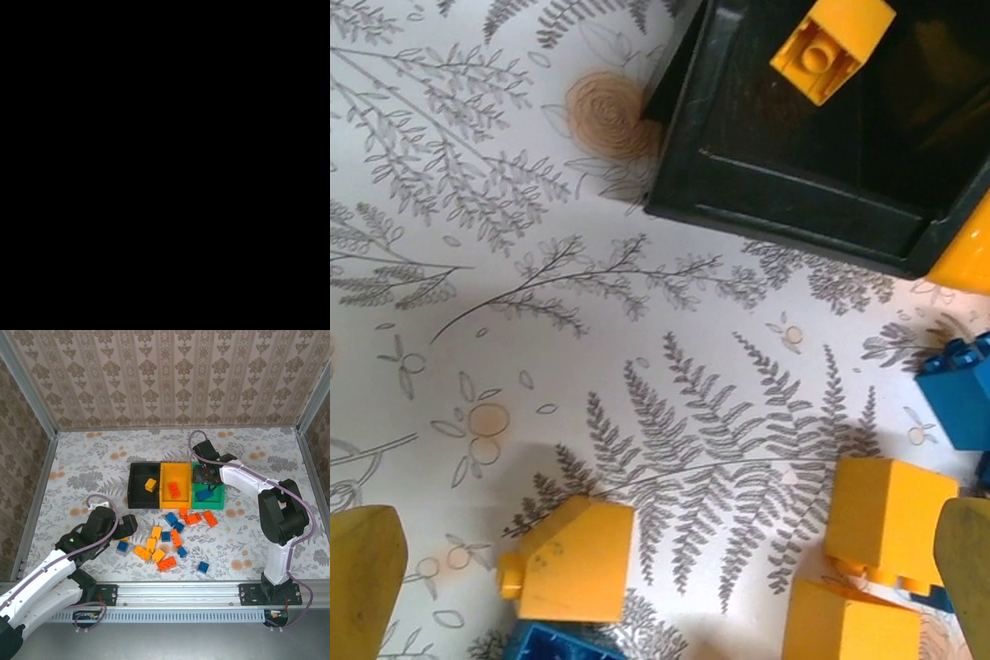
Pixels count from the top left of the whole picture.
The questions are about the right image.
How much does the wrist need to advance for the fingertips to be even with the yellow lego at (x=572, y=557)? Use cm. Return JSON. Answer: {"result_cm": 3.6}
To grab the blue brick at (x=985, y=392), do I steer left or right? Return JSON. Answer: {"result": "right"}
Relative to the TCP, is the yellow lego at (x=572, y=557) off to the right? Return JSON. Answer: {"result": false}
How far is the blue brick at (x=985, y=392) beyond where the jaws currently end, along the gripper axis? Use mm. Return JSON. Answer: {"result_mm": 112}
